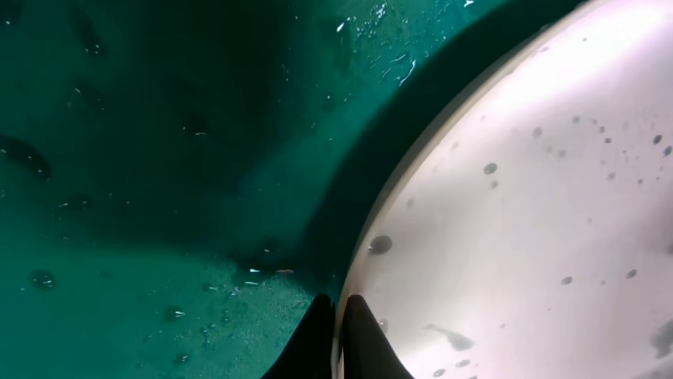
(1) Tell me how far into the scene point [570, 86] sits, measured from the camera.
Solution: 8.6 cm
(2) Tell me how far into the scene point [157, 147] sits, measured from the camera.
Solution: 7.6 cm
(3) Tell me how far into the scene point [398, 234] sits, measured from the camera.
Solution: 9.4 cm
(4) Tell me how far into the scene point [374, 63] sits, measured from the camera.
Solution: 7.6 cm
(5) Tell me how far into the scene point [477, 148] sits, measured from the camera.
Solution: 8.8 cm
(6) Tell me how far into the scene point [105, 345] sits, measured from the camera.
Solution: 9.7 cm
